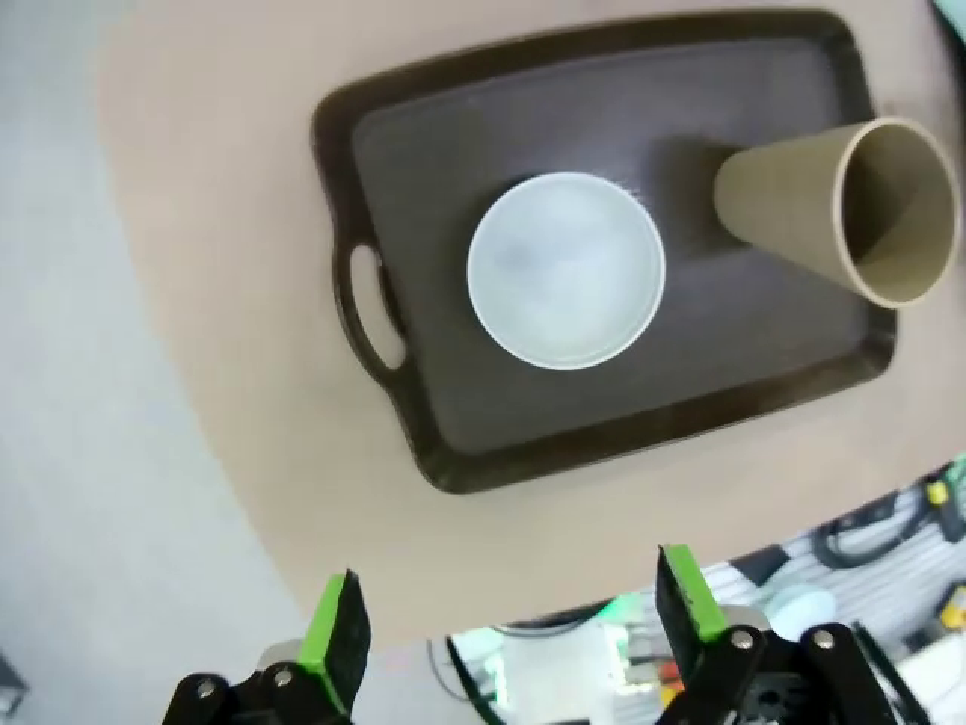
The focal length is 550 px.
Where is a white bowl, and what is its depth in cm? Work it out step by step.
Pixel: (566, 269)
Edge pixels: (467, 271), (664, 271)
Size in the image = 664 - 467 = 197 px
Physical size ≈ 12.7 cm
Depth = focal length · physical size / size in the image = 550 · 12.7 / 197 = 35.5 cm
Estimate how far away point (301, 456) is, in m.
0.387
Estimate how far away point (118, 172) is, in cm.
30.8
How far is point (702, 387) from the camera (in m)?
0.399
